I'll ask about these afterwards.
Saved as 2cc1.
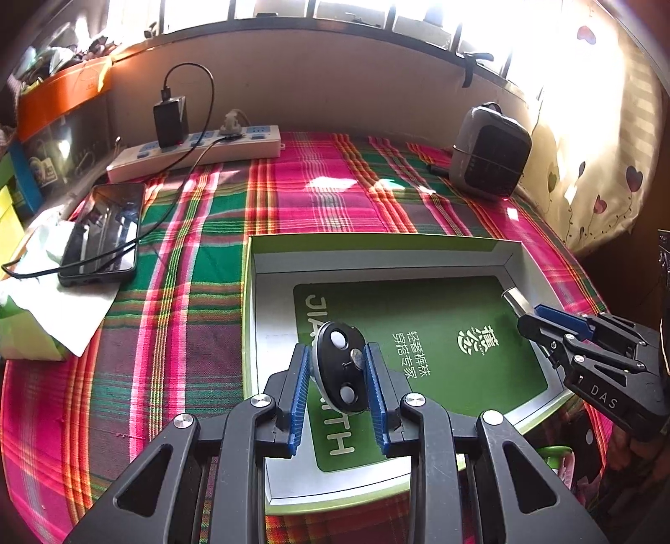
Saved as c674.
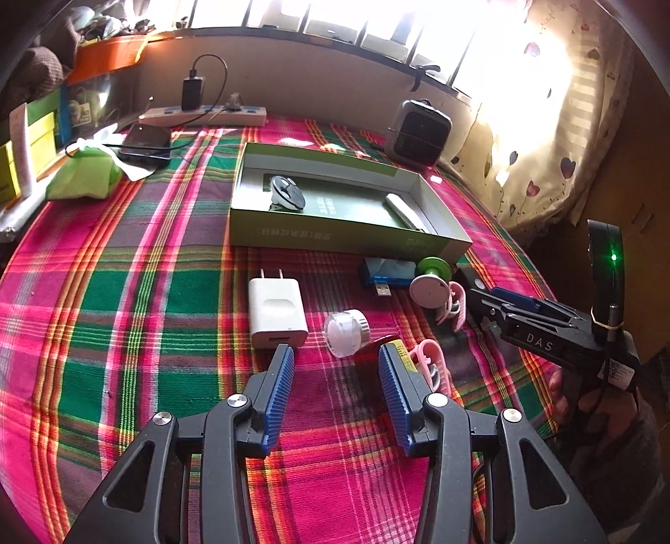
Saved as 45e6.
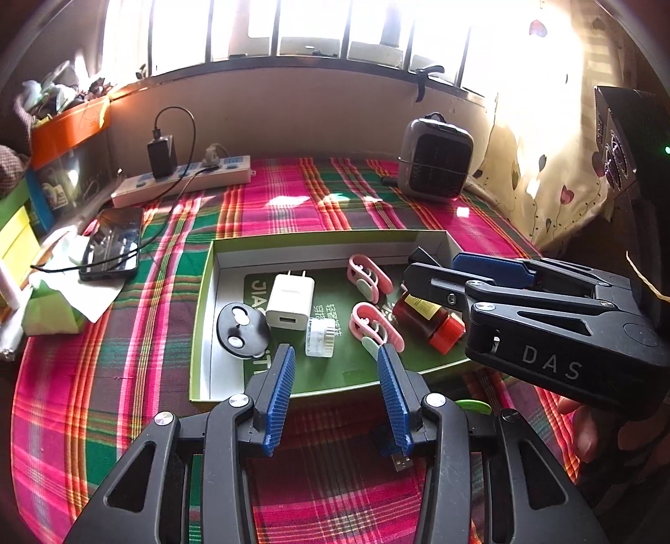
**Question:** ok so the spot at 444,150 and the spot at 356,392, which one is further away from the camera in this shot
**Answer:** spot at 444,150

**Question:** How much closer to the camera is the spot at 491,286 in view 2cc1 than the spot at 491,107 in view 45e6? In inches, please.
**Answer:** 9.3

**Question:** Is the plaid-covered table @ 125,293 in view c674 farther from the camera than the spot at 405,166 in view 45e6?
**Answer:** Nope

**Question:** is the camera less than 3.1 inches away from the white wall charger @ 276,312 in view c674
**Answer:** Nope

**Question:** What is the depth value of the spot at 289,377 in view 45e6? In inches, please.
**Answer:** 4.2

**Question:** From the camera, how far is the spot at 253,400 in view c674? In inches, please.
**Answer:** 3.1

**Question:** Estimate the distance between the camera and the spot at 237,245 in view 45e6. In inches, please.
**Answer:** 8.6

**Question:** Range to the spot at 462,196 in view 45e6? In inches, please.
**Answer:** 17.4

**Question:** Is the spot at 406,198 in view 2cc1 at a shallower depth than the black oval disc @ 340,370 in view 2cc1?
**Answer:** Nope

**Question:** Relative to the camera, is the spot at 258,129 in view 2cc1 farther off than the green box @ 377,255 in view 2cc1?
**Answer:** Yep

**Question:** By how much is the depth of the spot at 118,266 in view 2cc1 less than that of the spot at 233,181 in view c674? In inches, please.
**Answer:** 4.3

